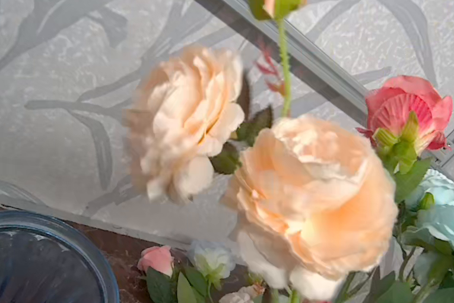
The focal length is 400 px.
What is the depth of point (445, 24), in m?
0.671
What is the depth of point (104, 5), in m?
0.479
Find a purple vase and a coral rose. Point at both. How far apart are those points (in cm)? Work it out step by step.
Purple vase: pixel (26, 287), depth: about 26.5 cm
Coral rose: pixel (311, 188), depth: about 15.6 cm
Offset across the image: about 17.7 cm
Depth offset = 26.5 - 15.6 = 10.9 cm
Distance = sqrt(offset across the image^2 + depth offset^2) = sqrt(17.7^2 + 10.9^2) = 20.8 cm
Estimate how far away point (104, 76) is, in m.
0.534
